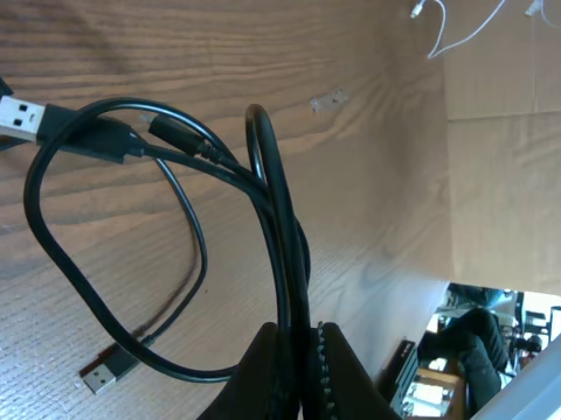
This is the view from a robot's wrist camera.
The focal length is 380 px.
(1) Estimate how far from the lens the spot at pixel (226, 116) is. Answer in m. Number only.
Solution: 0.299
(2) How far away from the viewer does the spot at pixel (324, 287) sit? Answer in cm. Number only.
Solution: 43.1
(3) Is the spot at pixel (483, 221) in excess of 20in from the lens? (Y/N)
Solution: Y
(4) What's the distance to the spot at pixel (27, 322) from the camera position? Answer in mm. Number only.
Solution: 197
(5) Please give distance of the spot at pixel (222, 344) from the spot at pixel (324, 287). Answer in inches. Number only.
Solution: 6.2
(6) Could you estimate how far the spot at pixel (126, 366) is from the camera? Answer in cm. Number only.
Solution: 23.4
